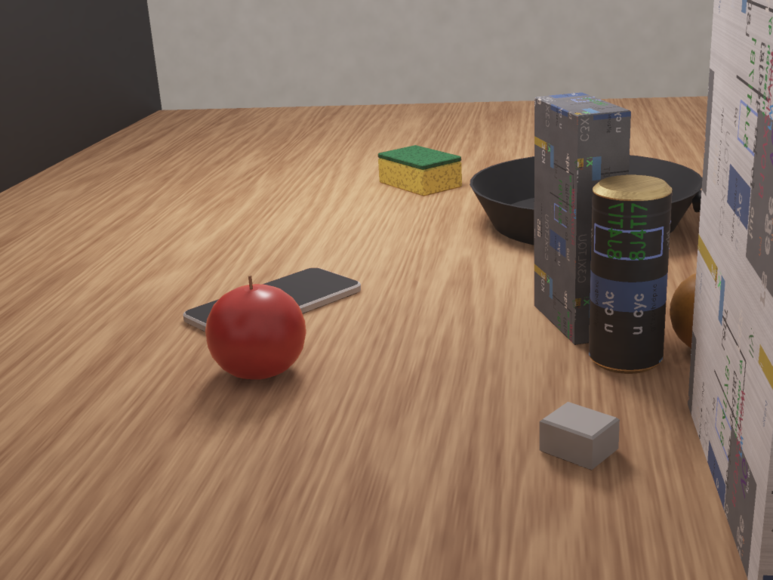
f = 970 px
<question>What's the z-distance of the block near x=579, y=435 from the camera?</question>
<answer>Along the camera's viewing axis, the block near x=579, y=435 is 22.5 inches out.</answer>
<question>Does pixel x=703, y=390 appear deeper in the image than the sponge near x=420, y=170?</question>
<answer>Nope.</answer>
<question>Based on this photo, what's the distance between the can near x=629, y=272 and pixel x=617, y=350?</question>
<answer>The estimated distance from pixel x=617, y=350 to the can near x=629, y=272 is 2.3 inches.</answer>
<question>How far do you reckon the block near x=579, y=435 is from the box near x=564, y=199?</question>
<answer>Measured in 3D, the distance from the block near x=579, y=435 to the box near x=564, y=199 is 8.5 inches.</answer>
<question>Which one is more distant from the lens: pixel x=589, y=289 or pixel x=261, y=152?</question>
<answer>Of pixel x=589, y=289 and pixel x=261, y=152, the more distant from the viewpoint is pixel x=261, y=152.</answer>
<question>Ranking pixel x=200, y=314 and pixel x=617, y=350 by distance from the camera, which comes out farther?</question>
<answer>Between pixel x=200, y=314 and pixel x=617, y=350, the object deeper in the scene is pixel x=200, y=314.</answer>
